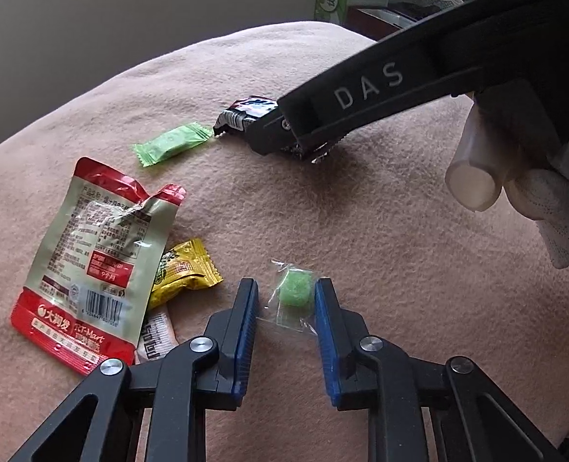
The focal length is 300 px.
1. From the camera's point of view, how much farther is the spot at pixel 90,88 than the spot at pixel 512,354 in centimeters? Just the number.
38.0
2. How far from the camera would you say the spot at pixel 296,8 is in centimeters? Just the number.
64.9
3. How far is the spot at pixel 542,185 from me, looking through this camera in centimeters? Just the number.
8.2
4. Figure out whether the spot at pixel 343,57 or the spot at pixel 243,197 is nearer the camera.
spot at pixel 243,197
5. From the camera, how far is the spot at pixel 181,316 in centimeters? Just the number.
11.7
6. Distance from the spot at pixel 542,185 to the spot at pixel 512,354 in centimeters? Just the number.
8.7
